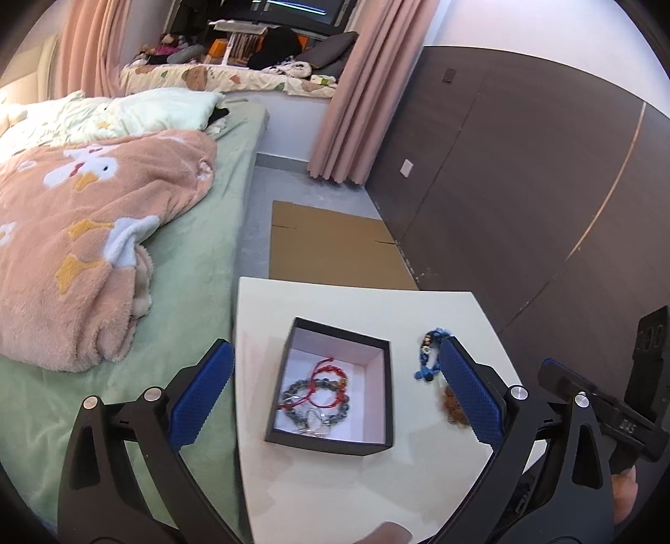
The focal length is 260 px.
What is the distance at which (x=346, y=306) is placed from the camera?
1.190 ft

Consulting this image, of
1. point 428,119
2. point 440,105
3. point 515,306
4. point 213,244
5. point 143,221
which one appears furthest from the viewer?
point 428,119

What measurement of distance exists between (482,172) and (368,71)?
3.055ft

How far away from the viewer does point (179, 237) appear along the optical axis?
35.2cm

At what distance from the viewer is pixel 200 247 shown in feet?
1.17

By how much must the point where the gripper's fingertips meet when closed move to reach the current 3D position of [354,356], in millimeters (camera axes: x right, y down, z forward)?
(22, 65, 152)

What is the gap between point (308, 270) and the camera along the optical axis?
1067 millimetres

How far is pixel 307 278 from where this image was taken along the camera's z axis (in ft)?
3.35

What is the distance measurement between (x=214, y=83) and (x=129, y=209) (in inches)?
57.91

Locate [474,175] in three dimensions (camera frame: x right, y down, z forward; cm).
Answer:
(57.6, -38.5, 90.5)

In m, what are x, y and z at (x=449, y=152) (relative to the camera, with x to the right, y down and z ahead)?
(0.540, -0.549, 1.046)

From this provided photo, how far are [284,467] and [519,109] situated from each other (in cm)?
118.7

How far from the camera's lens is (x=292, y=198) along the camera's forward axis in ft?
4.77

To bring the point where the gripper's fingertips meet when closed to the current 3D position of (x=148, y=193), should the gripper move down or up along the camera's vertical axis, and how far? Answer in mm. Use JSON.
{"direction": "up", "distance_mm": 155}

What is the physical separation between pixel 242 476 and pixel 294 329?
0.16 meters

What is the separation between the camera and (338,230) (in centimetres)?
135.3

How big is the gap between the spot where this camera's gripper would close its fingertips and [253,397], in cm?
15.9

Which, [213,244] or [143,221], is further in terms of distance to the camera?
[213,244]

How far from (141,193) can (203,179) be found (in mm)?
176

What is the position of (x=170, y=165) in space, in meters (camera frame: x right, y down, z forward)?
(-0.312, -0.197, 0.387)

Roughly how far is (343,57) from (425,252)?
1494 millimetres

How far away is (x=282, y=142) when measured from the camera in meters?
1.57

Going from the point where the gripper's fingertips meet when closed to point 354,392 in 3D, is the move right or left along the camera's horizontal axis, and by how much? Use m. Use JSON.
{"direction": "right", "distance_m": 0.023}

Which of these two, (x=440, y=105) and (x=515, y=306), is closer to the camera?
(x=515, y=306)

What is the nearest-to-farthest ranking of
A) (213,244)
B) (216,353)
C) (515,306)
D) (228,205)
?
(216,353), (213,244), (228,205), (515,306)

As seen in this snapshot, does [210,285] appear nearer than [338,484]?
No

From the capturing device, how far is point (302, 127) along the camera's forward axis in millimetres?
1526
